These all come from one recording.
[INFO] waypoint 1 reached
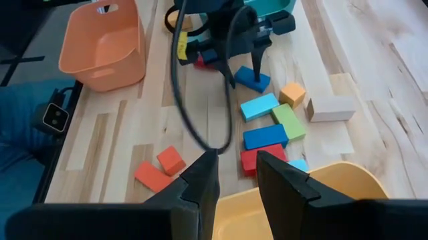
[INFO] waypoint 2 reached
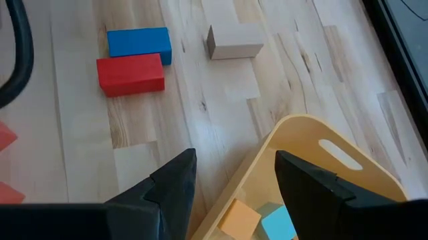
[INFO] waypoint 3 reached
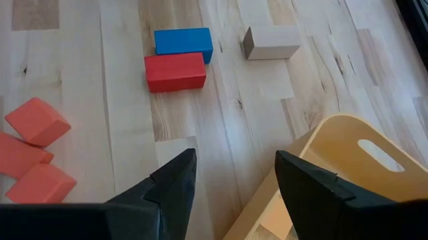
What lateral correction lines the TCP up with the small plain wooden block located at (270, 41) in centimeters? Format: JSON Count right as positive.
{"right_cm": 5.2}

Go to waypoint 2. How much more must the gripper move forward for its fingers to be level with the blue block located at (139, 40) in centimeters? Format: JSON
{"estimate_cm": 13.8}

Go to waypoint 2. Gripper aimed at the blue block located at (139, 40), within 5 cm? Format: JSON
{"estimate": false}

